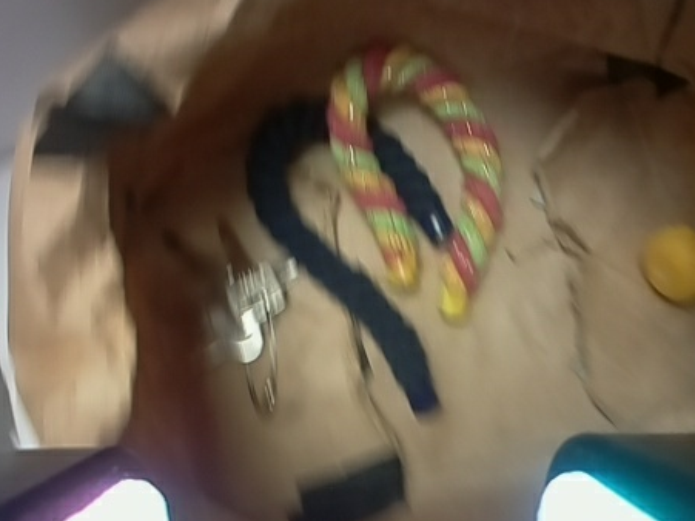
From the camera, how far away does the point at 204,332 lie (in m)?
0.230

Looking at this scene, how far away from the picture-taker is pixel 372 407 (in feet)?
0.725

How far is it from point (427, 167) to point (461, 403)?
0.108m

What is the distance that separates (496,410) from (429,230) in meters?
0.085

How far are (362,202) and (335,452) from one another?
11.1 cm

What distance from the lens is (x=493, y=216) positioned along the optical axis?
22.4 centimetres

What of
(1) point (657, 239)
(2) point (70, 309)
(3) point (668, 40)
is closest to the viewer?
(2) point (70, 309)

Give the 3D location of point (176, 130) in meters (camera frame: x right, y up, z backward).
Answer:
(-0.070, 0.054, -0.210)

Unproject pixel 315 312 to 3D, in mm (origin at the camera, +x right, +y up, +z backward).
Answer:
(-15, -23, -230)

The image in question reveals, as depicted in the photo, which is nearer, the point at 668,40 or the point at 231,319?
the point at 668,40

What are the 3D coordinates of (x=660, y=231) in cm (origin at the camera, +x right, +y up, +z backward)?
(13.0, 1.2, -21.0)

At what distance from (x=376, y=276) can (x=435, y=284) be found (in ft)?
0.088

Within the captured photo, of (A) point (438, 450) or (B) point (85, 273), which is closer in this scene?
(B) point (85, 273)

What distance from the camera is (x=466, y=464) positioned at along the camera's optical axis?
0.216m

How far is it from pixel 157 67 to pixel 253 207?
0.085 m

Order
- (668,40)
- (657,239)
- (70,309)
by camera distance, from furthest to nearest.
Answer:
(657,239)
(668,40)
(70,309)

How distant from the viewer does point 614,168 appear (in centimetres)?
23.2

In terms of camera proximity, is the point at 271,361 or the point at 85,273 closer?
the point at 85,273

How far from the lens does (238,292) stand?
230mm

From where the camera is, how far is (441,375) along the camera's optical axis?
8.84 inches

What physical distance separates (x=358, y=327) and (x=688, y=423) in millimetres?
148

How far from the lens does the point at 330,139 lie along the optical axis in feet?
0.758

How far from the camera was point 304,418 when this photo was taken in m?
0.222
